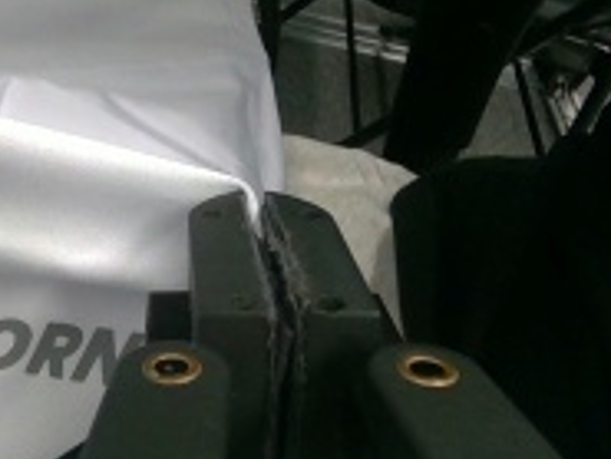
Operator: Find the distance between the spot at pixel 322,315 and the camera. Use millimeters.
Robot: About 81 mm.
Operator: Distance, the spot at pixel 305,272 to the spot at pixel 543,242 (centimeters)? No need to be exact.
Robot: About 27 cm.
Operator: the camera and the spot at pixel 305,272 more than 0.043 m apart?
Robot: Yep.
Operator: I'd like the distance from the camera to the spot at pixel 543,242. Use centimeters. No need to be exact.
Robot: About 34 cm.
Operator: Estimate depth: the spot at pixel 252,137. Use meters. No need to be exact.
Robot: About 0.25 m.
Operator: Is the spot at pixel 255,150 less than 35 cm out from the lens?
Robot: Yep.
